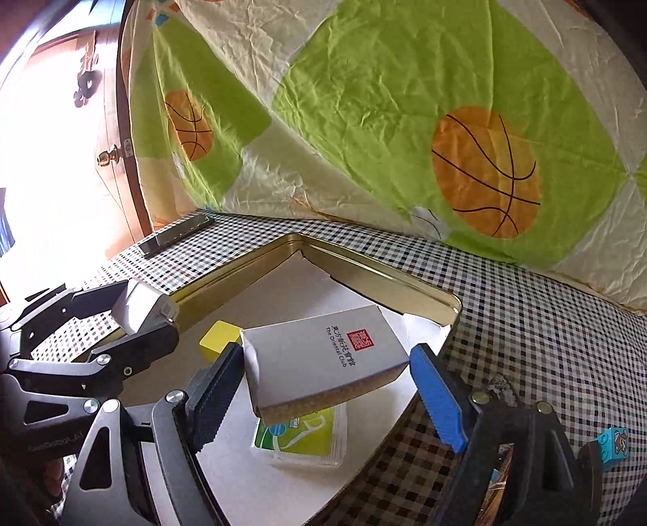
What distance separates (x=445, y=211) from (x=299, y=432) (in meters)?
0.291

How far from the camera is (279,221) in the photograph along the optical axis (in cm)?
42.9

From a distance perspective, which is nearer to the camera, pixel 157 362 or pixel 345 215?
pixel 157 362

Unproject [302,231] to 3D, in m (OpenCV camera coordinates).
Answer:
(-0.039, -0.076, 0.394)

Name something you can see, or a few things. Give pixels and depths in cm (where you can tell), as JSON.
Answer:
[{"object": "shallow gold tin tray", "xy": [376, 267], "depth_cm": 22.5}, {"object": "blue toy block", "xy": [613, 445]}]

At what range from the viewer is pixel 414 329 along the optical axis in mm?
206

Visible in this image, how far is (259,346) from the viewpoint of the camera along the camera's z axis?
10.6 cm

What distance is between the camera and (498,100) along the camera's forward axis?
0.567 feet

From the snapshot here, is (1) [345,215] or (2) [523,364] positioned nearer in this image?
(2) [523,364]

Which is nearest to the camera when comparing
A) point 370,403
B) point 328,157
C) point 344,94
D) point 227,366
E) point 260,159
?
point 227,366

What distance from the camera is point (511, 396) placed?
122 mm

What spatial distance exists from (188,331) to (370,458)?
194 millimetres

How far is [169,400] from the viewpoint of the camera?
0.065 m

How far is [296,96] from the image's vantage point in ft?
0.896

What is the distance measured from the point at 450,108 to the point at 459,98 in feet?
0.060

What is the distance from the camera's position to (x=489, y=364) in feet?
0.581

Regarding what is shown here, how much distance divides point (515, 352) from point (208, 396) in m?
0.252

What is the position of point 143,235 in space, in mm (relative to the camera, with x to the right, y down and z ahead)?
(-553, -131, 595)
